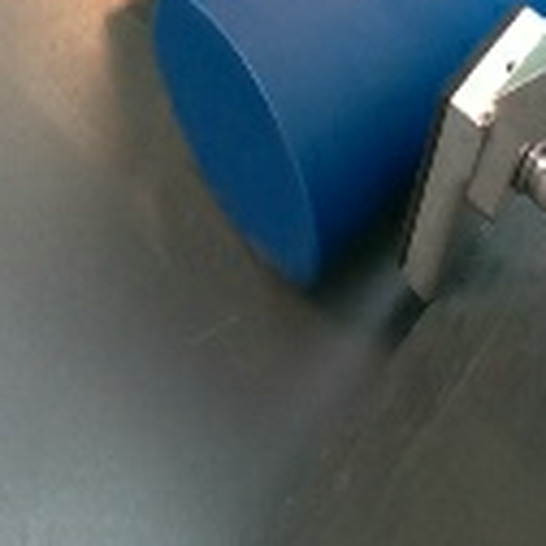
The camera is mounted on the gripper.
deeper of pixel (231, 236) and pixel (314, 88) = Pixel (231, 236).
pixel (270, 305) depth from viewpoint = 14 cm.
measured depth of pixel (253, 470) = 12 cm.
